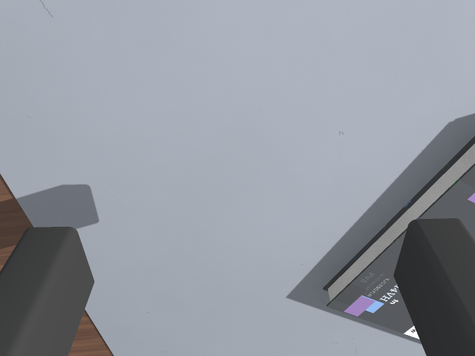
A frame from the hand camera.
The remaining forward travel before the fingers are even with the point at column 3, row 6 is 0.071m.
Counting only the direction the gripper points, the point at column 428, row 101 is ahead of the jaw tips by 0.070m.
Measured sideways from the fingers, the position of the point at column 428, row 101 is 0.073m right.
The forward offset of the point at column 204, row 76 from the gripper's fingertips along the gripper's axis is 0.071m.
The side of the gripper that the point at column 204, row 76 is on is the left.
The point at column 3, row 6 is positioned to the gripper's left.
